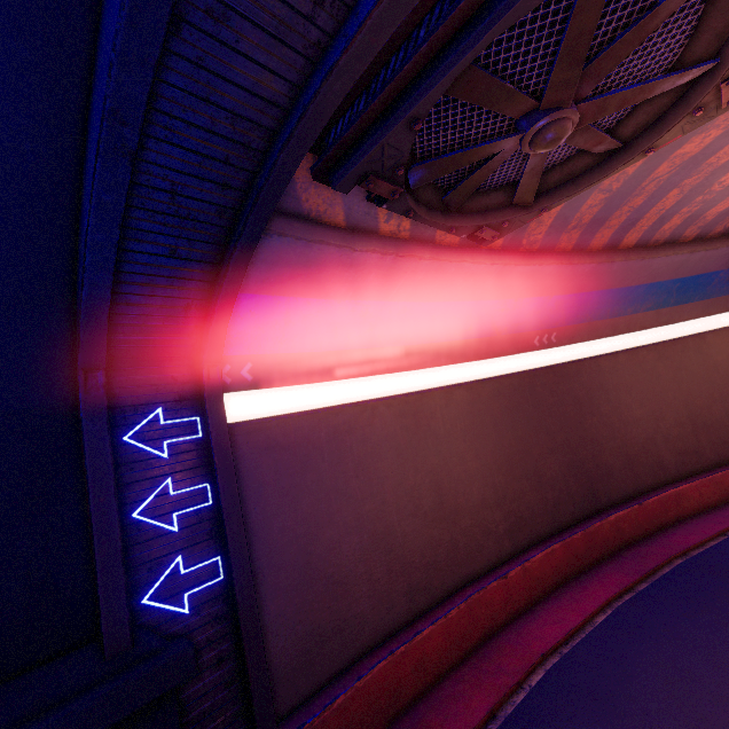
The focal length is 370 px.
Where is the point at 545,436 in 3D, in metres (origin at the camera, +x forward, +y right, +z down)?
(15.16, 7.44, 2.94)

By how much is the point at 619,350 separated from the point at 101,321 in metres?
20.9

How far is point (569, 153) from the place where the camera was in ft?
25.6

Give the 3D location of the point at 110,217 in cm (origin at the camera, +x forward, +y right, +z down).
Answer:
(519, -361, -210)

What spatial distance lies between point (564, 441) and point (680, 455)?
6.62m

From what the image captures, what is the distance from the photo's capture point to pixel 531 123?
597 cm

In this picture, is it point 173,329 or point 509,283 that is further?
point 509,283

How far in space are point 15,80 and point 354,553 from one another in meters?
10.8

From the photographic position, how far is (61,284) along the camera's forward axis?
5994 millimetres

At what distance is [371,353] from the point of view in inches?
450

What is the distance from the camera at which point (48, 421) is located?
6.24 meters

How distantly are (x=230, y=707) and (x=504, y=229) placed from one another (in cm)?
1164

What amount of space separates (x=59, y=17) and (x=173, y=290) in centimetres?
377

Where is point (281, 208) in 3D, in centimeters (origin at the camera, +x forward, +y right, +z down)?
(740, -168, -317)

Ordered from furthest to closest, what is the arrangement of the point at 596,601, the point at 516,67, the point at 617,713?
the point at 596,601
the point at 617,713
the point at 516,67

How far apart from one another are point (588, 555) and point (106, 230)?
17.3 m

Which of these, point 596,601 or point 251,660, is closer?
point 251,660

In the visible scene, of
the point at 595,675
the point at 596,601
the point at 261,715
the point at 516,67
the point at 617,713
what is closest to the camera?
the point at 516,67

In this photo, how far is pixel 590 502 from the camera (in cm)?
1523

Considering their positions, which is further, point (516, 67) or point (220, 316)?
point (220, 316)

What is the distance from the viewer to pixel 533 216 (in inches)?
346

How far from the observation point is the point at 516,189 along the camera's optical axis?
26.2 ft

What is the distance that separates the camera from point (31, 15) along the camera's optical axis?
3.85 meters
